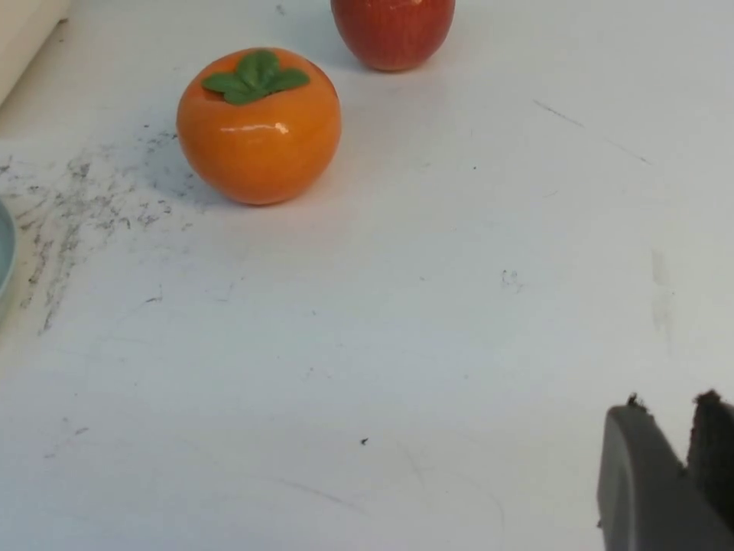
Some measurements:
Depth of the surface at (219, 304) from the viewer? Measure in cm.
About 31.7 cm.

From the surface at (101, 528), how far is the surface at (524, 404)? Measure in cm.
About 15.7 cm.

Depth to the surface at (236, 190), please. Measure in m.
About 0.350 m.

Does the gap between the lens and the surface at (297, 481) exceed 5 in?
Yep.

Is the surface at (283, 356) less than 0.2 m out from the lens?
Nope.

